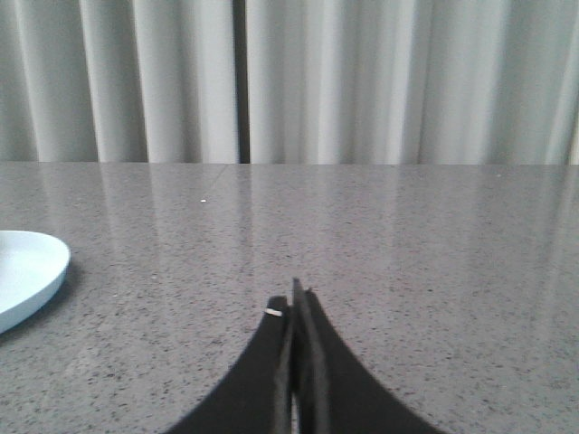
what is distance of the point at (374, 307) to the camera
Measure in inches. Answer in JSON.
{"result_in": 12.8}
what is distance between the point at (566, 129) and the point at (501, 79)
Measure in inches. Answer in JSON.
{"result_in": 5.3}
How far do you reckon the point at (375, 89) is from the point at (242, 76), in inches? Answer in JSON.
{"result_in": 8.5}
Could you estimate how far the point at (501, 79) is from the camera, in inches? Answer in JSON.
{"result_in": 27.0}
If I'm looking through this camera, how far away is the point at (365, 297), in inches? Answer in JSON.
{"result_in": 13.2}
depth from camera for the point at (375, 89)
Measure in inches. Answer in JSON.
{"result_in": 27.9}
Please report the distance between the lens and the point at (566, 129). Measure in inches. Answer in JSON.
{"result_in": 27.7}
